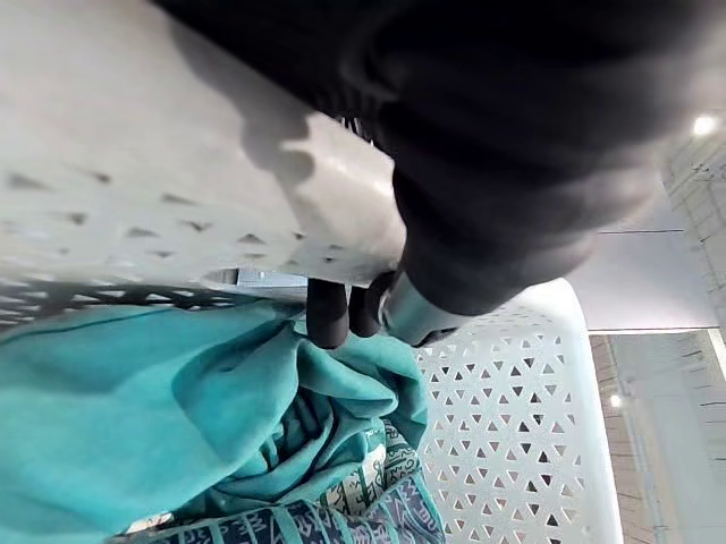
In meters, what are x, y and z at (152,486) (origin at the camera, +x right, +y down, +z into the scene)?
(-0.079, 0.073, 0.124)

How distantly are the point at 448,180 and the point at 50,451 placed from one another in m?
0.140

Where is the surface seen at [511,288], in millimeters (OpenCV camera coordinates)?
(27, 1, 68)

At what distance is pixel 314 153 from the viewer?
0.067m

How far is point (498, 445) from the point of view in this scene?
0.223 meters

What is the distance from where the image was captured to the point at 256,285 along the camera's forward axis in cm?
13.6

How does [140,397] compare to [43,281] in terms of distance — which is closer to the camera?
[43,281]

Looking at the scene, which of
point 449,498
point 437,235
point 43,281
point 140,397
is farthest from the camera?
point 449,498

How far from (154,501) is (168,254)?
3.91 inches

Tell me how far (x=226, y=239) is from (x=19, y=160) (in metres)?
0.036

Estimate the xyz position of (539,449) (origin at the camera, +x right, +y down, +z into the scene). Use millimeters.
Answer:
(104, 103, 214)

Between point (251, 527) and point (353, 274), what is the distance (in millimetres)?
115

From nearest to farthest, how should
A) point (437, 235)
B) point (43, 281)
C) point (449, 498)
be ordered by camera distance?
1. point (437, 235)
2. point (43, 281)
3. point (449, 498)

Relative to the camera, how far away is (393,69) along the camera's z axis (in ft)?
0.156

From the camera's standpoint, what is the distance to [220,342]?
0.137 metres

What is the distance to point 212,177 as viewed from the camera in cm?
5.9

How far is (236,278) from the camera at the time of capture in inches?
4.76

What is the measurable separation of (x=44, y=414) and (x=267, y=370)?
0.224 ft

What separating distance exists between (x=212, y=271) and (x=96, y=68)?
6.8 cm

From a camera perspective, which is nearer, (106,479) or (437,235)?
(437,235)

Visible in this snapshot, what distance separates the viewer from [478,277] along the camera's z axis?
6.6 centimetres

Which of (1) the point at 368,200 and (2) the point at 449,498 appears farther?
(2) the point at 449,498

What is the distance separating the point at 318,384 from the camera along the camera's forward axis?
0.173 meters
